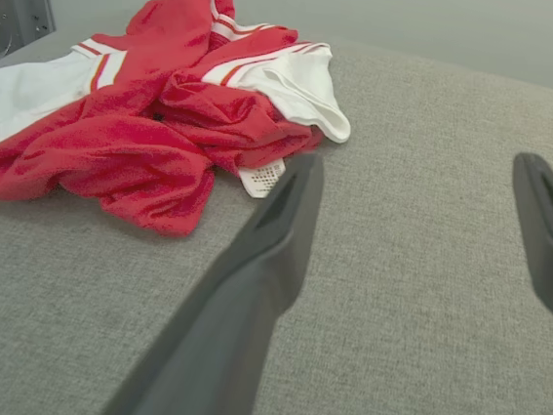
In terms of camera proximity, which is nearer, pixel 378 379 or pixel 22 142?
pixel 378 379

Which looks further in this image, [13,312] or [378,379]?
[13,312]

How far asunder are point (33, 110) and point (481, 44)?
2.049ft

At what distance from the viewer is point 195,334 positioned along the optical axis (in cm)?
7.2

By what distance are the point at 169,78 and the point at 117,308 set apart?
0.395ft

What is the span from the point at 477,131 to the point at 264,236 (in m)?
0.29

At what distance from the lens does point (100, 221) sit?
0.26 meters

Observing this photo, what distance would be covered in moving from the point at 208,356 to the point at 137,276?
175 mm

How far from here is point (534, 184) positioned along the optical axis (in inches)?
3.33

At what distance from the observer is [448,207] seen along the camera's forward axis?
265 millimetres

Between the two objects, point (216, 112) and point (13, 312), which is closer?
point (13, 312)

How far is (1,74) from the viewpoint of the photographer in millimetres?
334

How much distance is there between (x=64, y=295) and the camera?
9.18 inches

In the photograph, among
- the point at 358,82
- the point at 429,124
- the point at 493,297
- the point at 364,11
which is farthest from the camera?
the point at 364,11

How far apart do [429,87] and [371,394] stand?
0.26 meters

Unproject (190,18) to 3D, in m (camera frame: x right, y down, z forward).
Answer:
(-0.061, -0.136, 0.352)

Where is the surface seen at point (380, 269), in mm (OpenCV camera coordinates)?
(51, 31, 236)

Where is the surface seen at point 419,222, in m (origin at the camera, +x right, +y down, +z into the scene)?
(0.078, 0.009, 0.257)

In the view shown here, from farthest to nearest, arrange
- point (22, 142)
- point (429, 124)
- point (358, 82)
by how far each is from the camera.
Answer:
point (358, 82)
point (429, 124)
point (22, 142)

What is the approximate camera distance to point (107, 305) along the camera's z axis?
22.9 centimetres

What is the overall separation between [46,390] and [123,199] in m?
0.08

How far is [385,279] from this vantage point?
9.12 inches

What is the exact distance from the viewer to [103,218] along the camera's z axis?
0.26 metres
